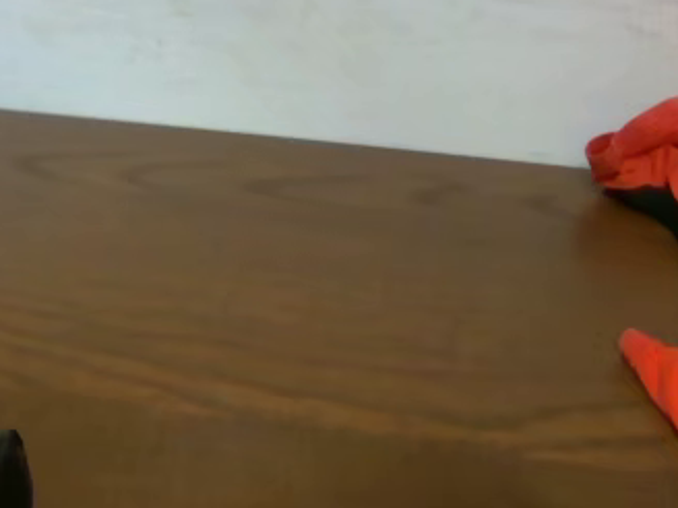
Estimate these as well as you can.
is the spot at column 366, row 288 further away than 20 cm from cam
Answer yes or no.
yes
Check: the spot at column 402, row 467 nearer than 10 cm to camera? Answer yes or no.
no
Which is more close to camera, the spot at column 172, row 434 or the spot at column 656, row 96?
The spot at column 172, row 434 is nearer the lens.
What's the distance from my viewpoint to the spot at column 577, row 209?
54 cm or so.
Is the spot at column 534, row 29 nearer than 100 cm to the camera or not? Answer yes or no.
yes
